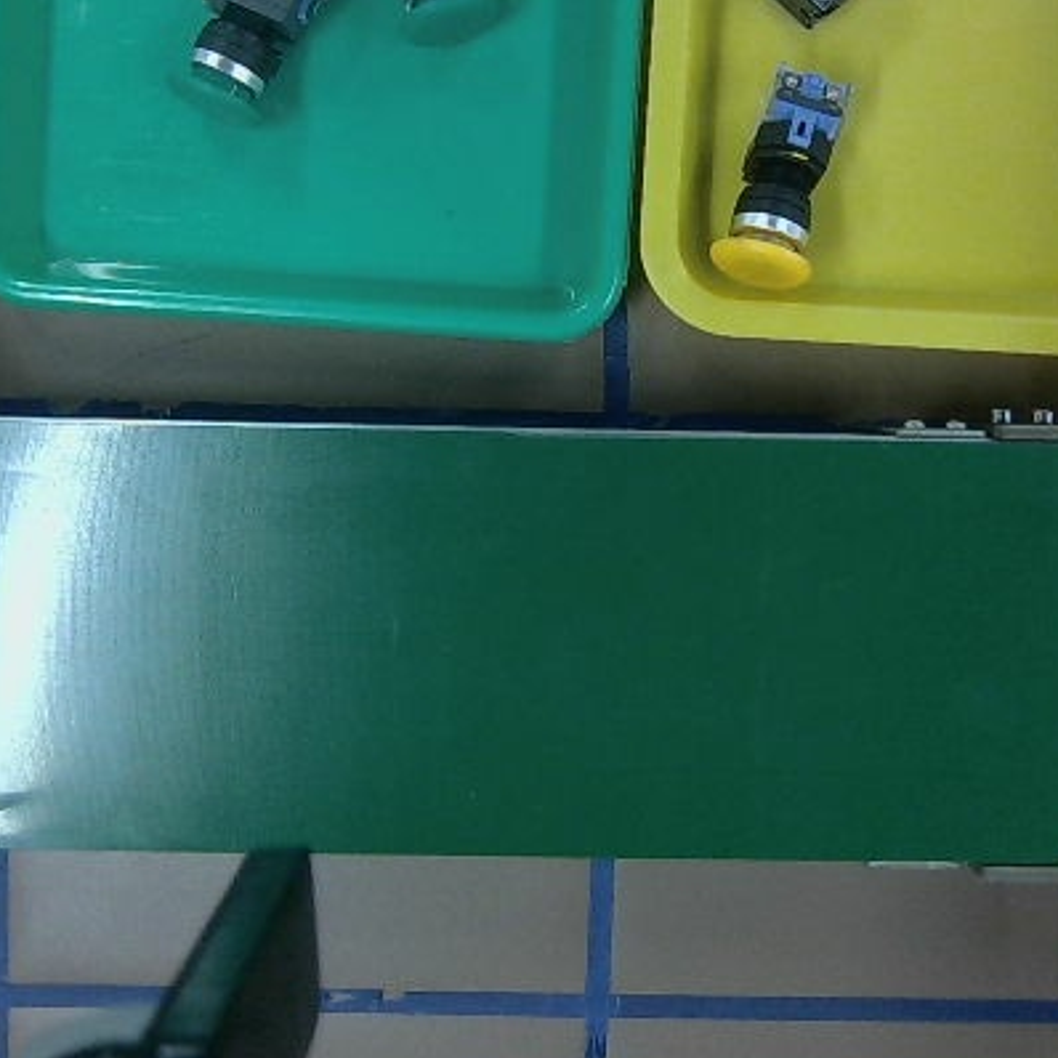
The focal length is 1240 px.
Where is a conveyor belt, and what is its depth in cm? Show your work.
Location: (25, 580)
Opposite edges: (461, 855), (469, 429)
Apparent size = √((469 - 461)² + (855 - 429)²) = 426 px
Real size ≈ 15.0 cm
Distance = focal length × real size / apparent size = 1240 × 15.0 / 426 = 43.7 cm
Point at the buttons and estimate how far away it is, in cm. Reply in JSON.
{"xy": [788, 182], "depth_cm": 45.5}
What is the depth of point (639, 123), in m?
0.47
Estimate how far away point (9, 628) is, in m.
0.43
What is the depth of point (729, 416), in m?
0.50
